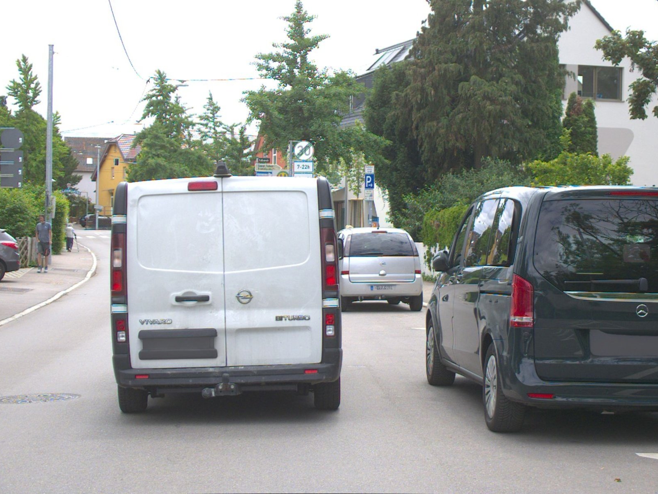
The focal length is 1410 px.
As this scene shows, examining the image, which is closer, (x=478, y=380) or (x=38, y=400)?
(x=478, y=380)

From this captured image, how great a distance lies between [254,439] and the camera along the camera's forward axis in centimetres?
1024

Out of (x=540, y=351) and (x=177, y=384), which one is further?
(x=177, y=384)

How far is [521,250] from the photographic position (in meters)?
10.1

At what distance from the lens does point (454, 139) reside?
4441cm

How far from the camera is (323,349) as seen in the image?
1074 cm

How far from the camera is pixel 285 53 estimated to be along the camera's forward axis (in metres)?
43.3

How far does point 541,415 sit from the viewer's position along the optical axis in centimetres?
1040

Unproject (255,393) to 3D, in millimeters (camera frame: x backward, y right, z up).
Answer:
(-10650, -557, -1101)

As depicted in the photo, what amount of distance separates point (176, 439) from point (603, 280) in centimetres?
327

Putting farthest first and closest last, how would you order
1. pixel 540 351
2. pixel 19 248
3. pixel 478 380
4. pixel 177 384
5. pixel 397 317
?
pixel 19 248
pixel 397 317
pixel 478 380
pixel 177 384
pixel 540 351

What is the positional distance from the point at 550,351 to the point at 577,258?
1.61 metres

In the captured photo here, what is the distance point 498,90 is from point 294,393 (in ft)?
110

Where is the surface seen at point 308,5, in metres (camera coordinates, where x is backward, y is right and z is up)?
(-43.02, -0.63, 7.32)

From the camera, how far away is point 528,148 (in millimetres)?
44265

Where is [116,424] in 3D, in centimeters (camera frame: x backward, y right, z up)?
(-1104, -167, -138)

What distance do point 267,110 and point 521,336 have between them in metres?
32.4

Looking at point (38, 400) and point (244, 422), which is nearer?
point (244, 422)

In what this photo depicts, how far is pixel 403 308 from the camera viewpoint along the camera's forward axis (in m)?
27.8

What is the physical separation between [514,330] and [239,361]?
6.94 feet

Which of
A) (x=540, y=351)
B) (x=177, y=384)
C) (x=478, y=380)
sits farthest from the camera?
(x=478, y=380)

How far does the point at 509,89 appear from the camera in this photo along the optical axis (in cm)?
4336

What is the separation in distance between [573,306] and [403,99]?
38.9m
